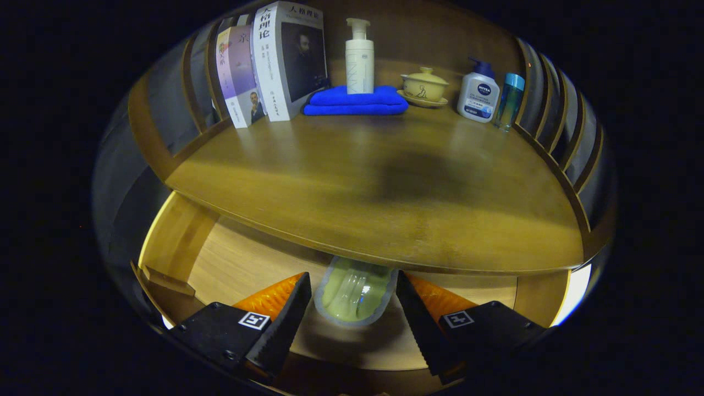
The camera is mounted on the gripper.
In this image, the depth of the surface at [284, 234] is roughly 98 mm.
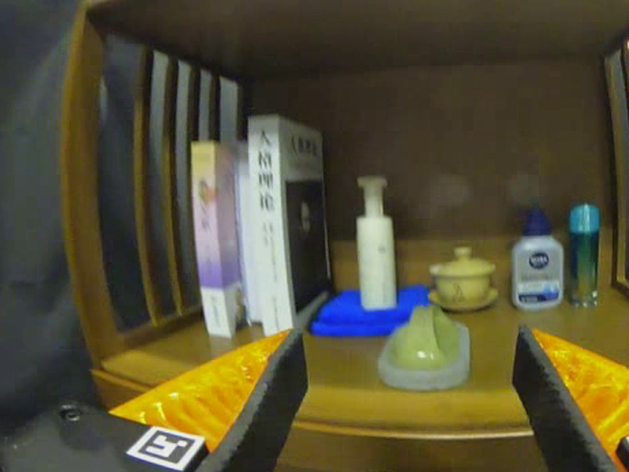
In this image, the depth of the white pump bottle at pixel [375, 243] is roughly 511 mm.
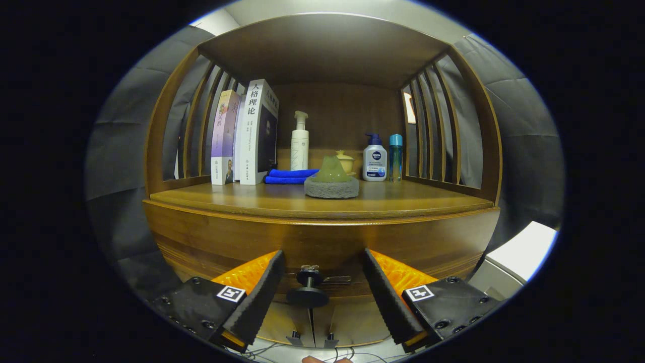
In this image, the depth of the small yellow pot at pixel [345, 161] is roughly 388 mm.
